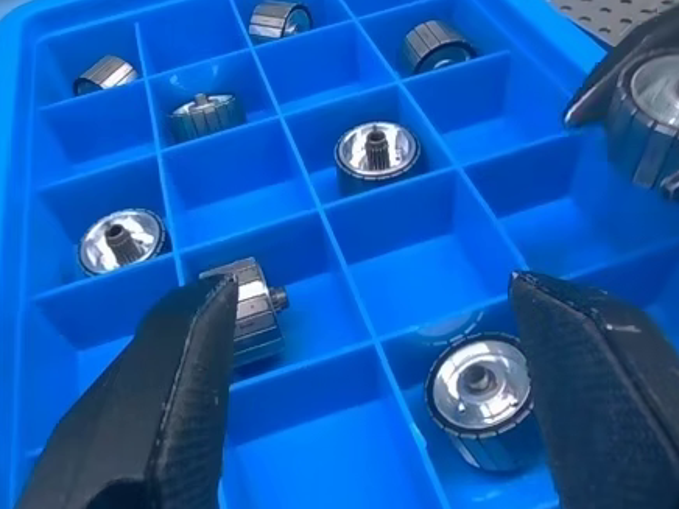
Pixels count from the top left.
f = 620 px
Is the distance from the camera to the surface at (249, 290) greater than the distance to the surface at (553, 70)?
no
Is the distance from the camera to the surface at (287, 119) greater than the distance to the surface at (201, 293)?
yes
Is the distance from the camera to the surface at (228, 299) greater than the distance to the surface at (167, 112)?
no
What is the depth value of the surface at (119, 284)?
20.0 cm
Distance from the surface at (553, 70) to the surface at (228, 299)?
18.4 cm
